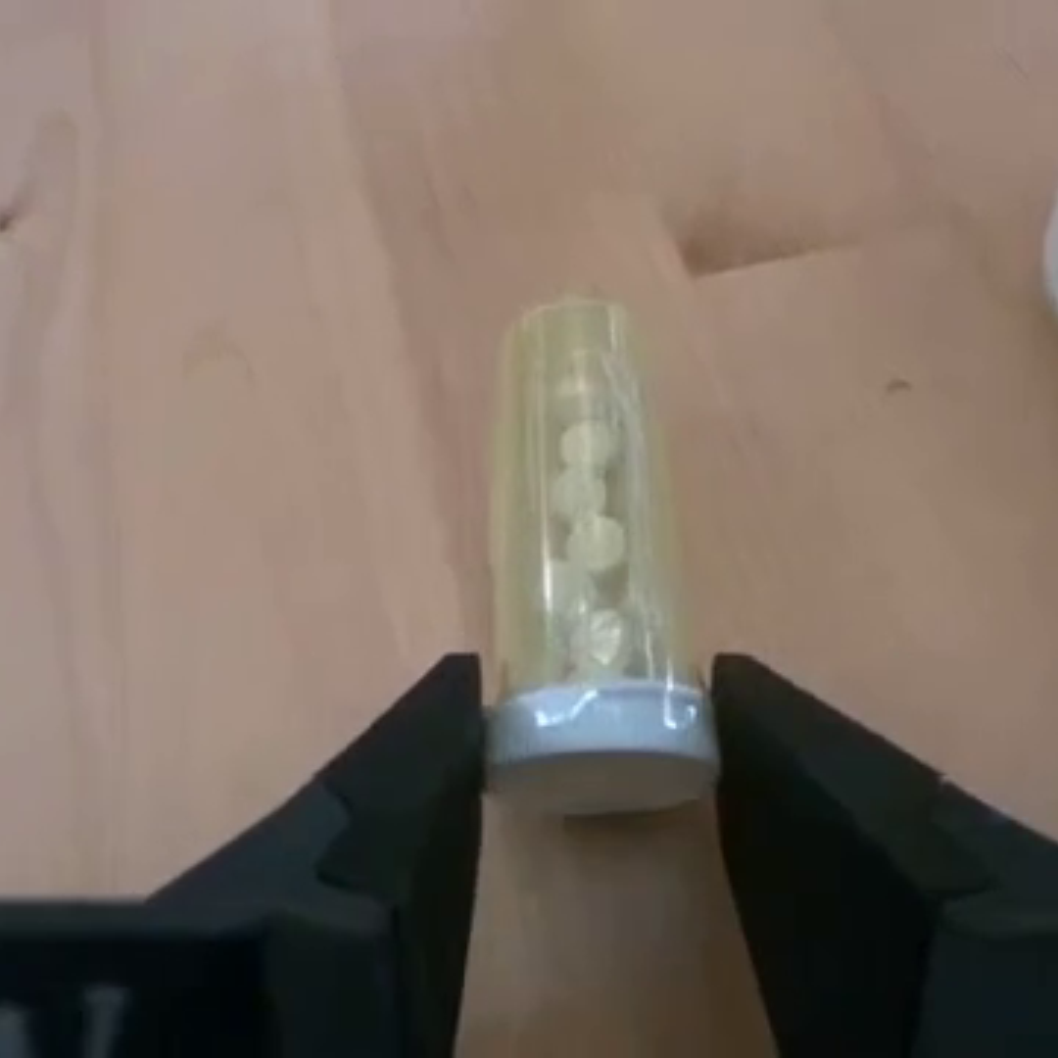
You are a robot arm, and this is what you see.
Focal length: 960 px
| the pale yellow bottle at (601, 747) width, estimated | 2.1 centimetres. |
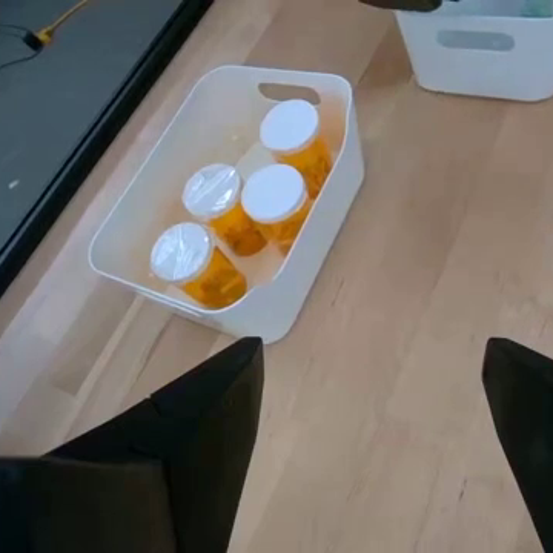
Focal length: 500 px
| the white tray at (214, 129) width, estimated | 15.8 centimetres. |
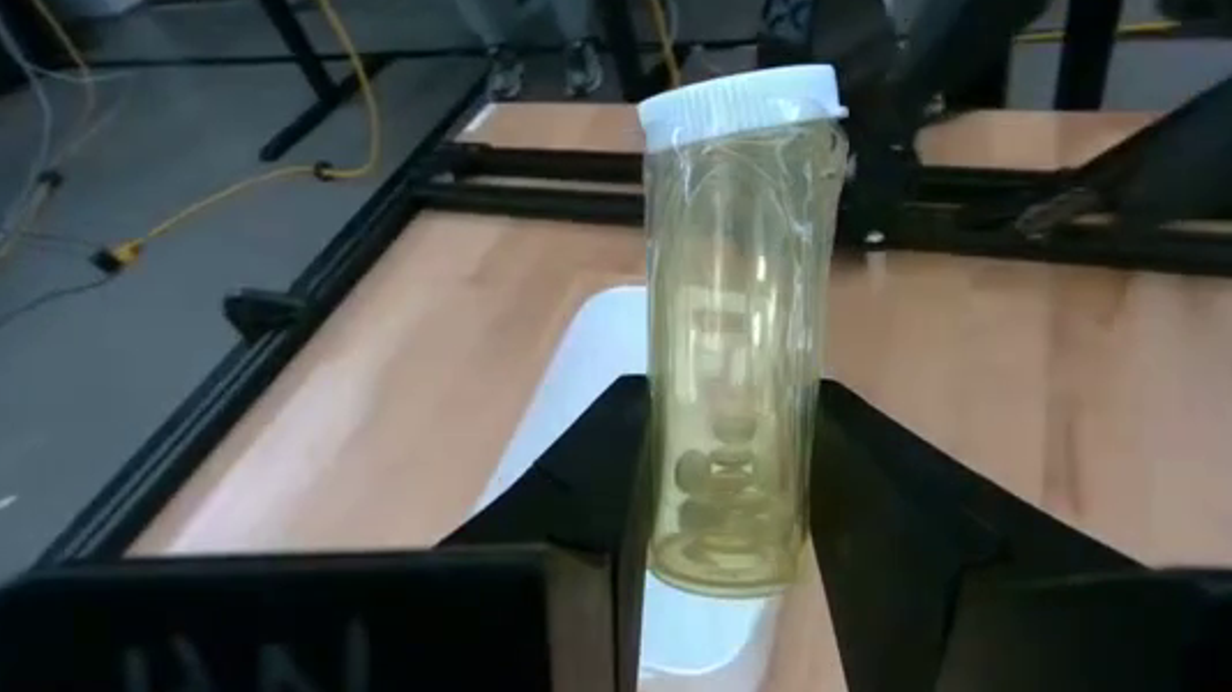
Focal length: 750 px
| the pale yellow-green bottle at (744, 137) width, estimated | 2.3 centimetres. |
